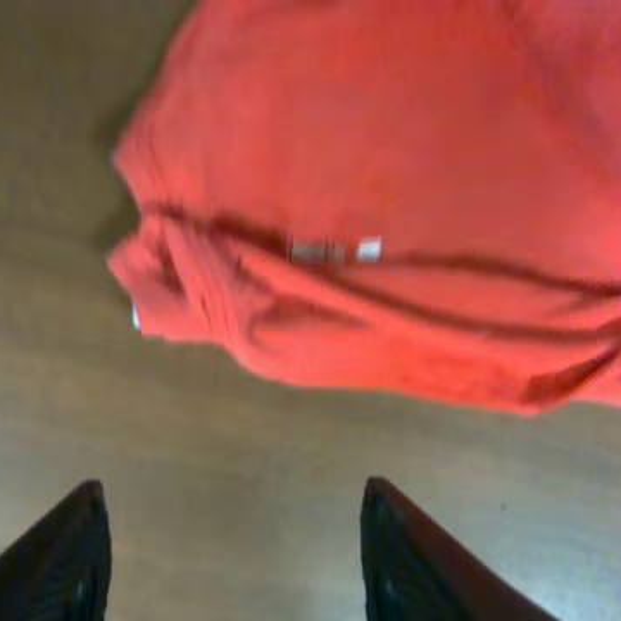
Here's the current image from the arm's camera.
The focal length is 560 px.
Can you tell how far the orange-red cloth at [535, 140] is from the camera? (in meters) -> 0.414m
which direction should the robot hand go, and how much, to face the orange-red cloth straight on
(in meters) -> Right: 0.220m, up: 0.005m
